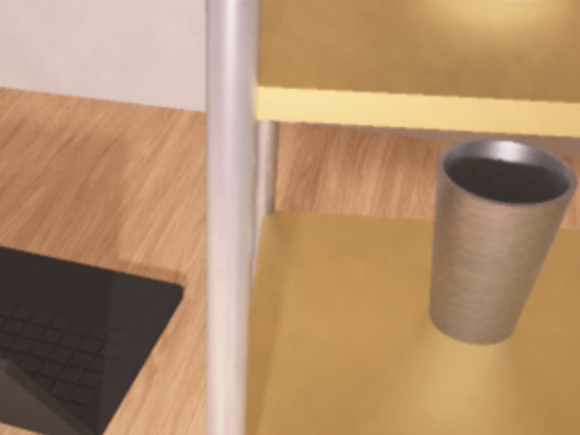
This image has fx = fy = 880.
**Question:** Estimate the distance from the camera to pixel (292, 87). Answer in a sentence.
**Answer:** It's about 266 mm away.

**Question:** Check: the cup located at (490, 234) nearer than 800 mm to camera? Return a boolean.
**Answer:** true

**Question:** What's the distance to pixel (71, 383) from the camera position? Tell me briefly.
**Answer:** 708 mm from the camera.

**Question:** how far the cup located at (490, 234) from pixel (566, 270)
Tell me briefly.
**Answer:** approx 130 mm

